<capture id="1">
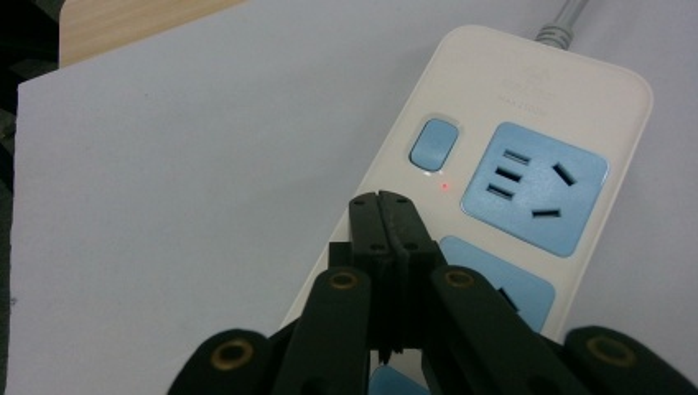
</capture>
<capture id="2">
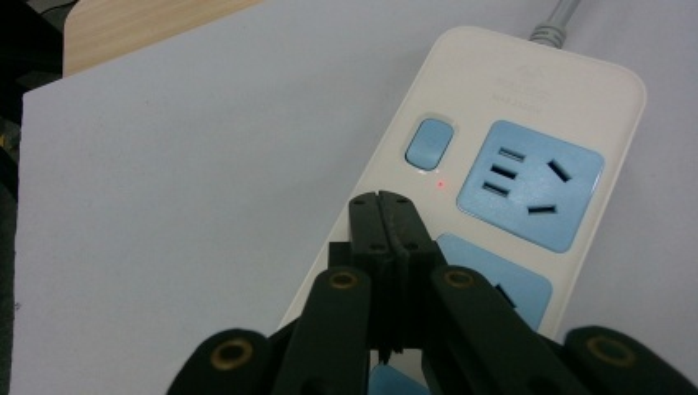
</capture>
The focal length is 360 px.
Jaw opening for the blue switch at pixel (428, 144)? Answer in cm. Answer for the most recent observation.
About 1.1 cm
